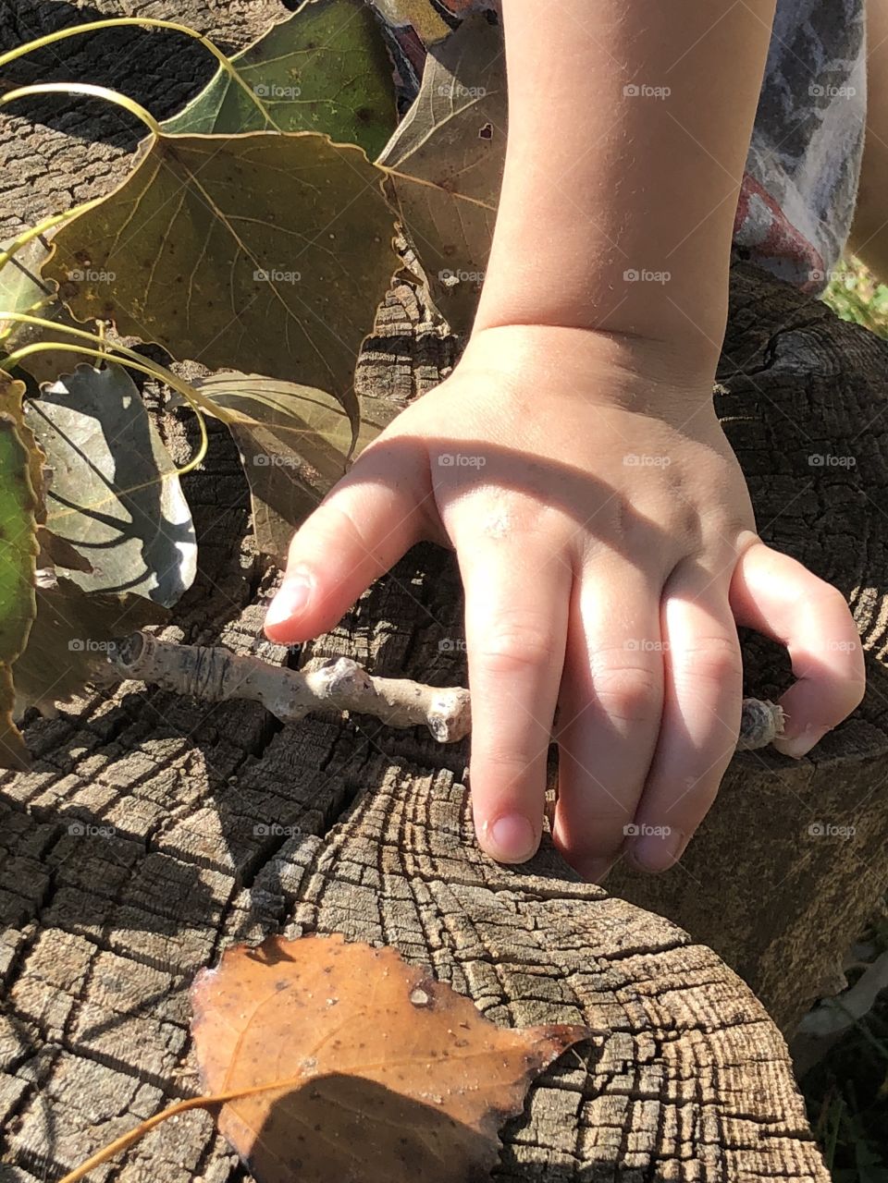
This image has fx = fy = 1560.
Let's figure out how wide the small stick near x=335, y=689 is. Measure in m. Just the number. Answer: 0.009
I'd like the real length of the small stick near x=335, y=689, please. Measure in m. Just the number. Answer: 0.130
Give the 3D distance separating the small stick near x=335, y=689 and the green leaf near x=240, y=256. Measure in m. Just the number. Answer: 0.090
